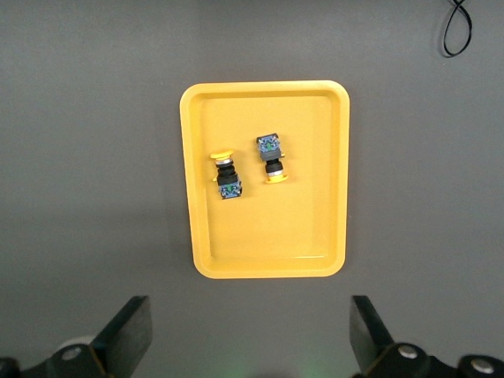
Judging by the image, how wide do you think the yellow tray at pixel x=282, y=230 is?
around 26.6 cm
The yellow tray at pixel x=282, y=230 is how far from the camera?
around 61.5 cm
